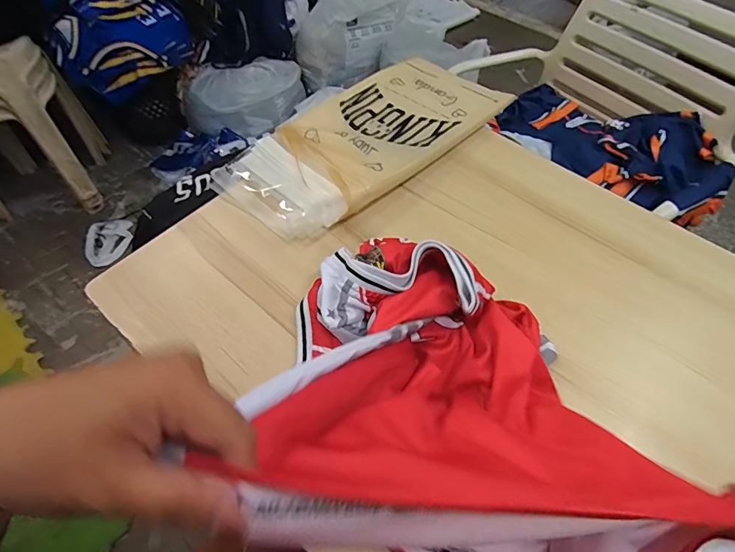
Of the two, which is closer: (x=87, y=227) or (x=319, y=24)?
(x=87, y=227)

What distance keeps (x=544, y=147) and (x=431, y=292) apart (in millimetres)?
607

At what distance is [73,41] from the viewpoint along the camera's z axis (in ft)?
4.335

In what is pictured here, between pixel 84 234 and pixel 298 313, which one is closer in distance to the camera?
pixel 298 313

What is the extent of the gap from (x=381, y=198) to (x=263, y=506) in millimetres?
472

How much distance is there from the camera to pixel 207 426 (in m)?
0.176

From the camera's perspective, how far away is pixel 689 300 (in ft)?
1.650

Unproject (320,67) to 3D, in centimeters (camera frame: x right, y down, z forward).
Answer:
(-20.2, -90.9, 183.4)

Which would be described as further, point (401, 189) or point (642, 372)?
point (401, 189)

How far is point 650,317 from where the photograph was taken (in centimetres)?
49.6

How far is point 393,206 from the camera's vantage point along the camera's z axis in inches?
23.57

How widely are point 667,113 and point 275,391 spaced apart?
992 mm

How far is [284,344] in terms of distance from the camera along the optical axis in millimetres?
492

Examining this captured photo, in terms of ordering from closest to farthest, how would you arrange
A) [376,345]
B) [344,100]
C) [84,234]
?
[376,345], [344,100], [84,234]

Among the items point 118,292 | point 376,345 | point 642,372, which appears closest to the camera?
point 376,345

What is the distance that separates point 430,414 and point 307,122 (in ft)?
1.624

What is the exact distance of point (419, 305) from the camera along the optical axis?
444 millimetres

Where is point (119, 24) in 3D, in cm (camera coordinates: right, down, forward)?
(-78.0, -79.2, 135.7)

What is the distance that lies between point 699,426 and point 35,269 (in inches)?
67.51

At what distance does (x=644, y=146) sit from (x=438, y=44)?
1.199 metres

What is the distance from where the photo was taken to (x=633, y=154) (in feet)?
2.662

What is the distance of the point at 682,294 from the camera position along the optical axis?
1.665 ft

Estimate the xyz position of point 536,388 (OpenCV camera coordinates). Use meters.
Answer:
(0.174, 0.115, 0.418)
